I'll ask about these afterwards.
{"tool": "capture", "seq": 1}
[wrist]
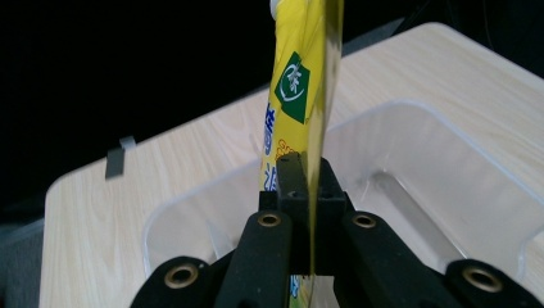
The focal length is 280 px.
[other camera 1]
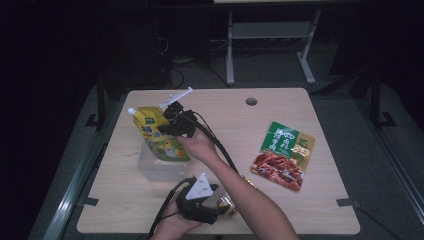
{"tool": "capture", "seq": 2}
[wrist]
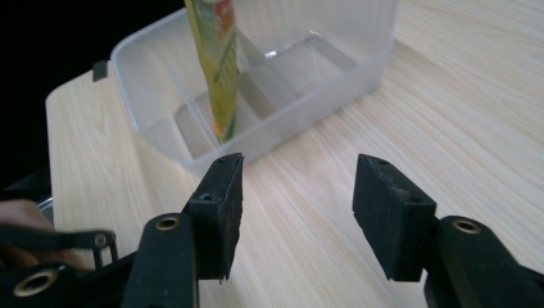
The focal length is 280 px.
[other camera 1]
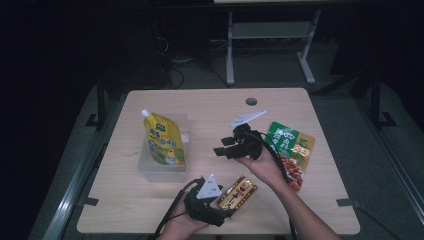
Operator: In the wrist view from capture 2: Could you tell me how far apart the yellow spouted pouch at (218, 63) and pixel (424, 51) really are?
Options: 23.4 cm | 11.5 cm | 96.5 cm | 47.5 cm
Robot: 23.4 cm
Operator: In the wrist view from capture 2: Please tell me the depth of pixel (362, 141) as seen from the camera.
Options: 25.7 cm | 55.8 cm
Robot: 25.7 cm
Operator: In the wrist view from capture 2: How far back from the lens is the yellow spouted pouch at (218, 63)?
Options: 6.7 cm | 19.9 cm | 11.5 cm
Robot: 19.9 cm
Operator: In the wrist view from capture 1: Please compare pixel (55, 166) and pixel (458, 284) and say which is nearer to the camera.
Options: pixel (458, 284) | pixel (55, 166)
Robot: pixel (458, 284)
